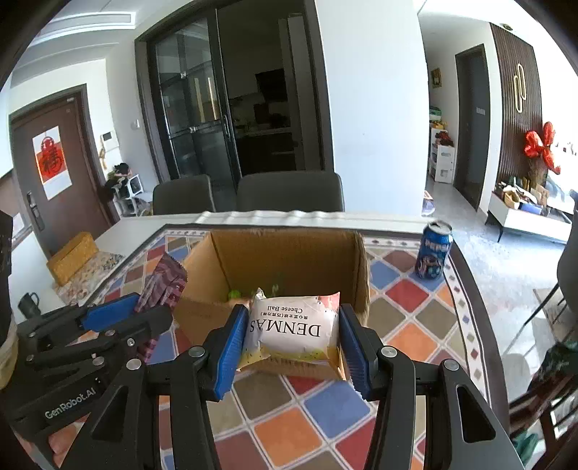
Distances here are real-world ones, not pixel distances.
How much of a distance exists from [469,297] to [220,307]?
437 mm

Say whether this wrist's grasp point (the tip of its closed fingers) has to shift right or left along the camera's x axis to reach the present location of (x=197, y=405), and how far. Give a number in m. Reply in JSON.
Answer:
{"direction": "left", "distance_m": 0.029}

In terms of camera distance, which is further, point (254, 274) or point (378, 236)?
point (378, 236)

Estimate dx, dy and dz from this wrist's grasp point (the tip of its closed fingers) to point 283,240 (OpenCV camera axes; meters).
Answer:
(-0.014, -0.049, 0.193)

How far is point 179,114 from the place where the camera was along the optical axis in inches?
56.94

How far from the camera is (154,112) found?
1.423 m

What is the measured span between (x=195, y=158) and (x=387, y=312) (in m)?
1.880

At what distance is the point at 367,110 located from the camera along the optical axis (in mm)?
1049

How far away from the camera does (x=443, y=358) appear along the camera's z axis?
25.2 centimetres

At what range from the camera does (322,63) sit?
933 millimetres

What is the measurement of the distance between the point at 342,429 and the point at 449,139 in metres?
3.734

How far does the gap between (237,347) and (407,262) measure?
453mm

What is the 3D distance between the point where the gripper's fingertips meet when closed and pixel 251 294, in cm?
28.4

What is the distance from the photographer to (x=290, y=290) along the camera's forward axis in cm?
37.4

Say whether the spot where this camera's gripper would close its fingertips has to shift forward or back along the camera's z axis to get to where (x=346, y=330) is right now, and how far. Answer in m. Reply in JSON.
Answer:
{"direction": "back", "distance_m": 0.037}

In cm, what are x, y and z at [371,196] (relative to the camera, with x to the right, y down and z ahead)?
(51.8, -34.2, 135.9)

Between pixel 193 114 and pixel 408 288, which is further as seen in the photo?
pixel 193 114

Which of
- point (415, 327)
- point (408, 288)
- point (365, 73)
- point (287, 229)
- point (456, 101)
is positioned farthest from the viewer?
point (456, 101)

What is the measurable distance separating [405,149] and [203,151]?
151.8 centimetres

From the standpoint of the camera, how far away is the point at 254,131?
319.4 cm

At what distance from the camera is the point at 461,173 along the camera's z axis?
8.066ft

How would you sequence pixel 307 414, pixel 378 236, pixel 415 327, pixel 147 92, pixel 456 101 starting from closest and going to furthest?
pixel 307 414 → pixel 415 327 → pixel 378 236 → pixel 147 92 → pixel 456 101

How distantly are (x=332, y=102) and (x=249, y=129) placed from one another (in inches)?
103.11

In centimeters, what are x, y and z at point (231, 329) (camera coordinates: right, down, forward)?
(-2.6, 3.5, 8.9)

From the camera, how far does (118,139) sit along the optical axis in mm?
1561

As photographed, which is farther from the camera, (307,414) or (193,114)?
(193,114)

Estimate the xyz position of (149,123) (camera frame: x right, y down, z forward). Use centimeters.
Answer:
(-125.7, -110.1, 143.1)
